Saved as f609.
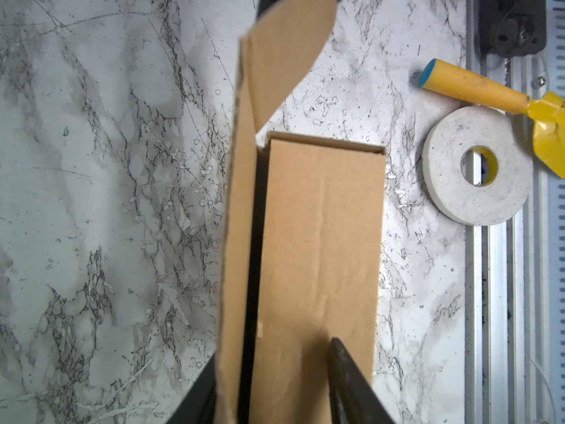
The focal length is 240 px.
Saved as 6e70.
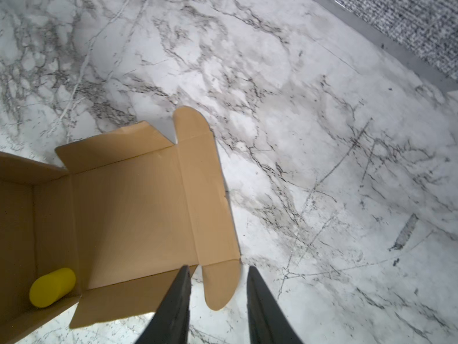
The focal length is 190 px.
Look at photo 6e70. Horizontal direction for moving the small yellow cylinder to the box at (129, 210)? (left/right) Right.
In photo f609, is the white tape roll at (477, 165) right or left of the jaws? Right.
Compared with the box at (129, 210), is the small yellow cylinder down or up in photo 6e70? Down.
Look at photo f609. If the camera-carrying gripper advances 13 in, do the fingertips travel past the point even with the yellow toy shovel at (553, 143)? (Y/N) Y.
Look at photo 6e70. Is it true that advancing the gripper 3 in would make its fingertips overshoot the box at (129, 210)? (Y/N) N.
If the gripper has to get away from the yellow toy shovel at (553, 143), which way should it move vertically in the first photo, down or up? Down.
